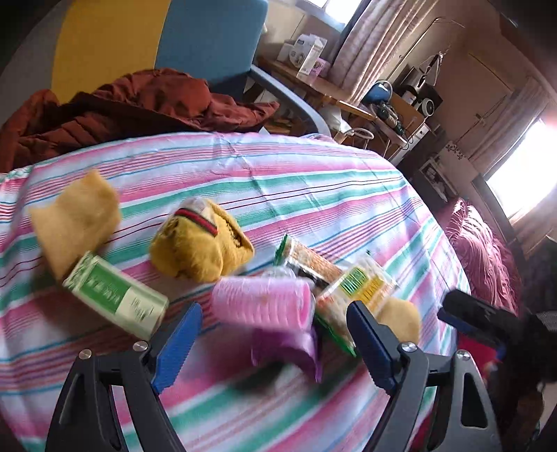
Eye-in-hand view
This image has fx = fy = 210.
| the spot at (x=349, y=398) camera range | 0.153 meters |
| the spot at (x=345, y=355) depth | 0.178 meters |
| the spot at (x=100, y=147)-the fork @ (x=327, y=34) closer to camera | not in this picture |
